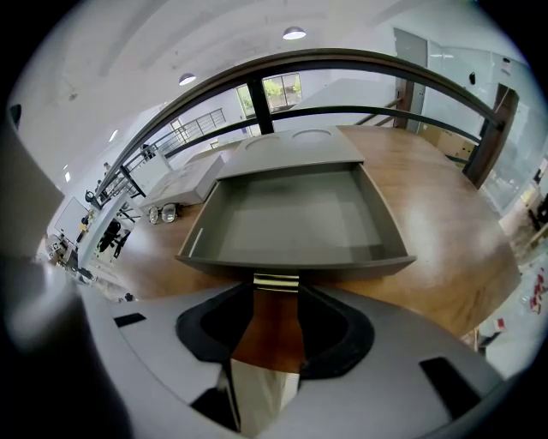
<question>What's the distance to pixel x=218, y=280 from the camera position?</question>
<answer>0.156 m</answer>
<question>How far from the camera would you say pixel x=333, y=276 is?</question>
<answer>0.083 m</answer>
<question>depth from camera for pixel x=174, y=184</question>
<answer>0.293 m</answer>
